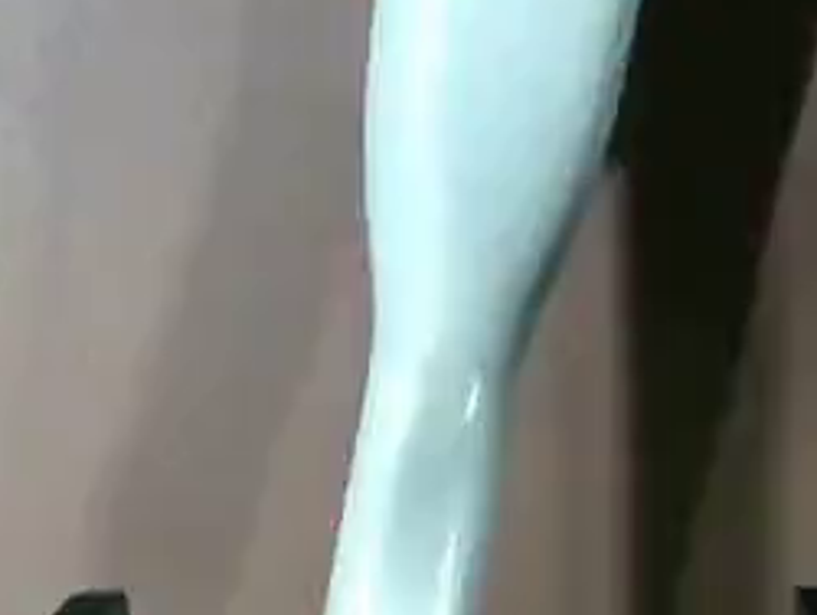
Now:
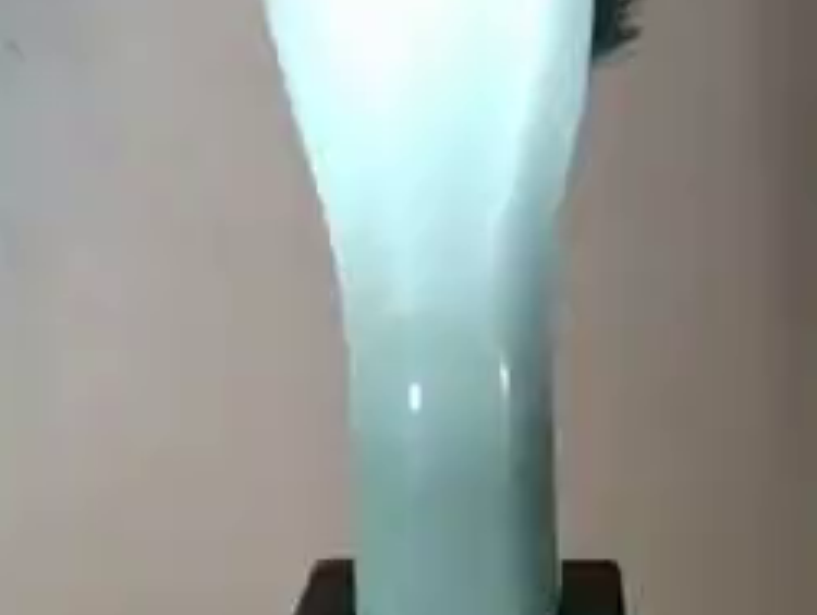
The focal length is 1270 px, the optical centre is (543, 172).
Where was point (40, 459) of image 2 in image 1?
out of view
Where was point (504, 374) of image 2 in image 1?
moved
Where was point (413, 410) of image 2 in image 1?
moved
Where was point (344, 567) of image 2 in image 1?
on the gripper
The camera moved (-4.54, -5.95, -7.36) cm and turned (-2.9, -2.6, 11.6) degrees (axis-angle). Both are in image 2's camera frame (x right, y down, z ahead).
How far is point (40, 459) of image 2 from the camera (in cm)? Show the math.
Match in image 1: out of view, so can't triangulate
Depth ≈ 33.3 cm
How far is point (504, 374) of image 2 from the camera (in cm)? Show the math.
Match in image 1: it moved, so can't triangulate
Depth ≈ 13.1 cm
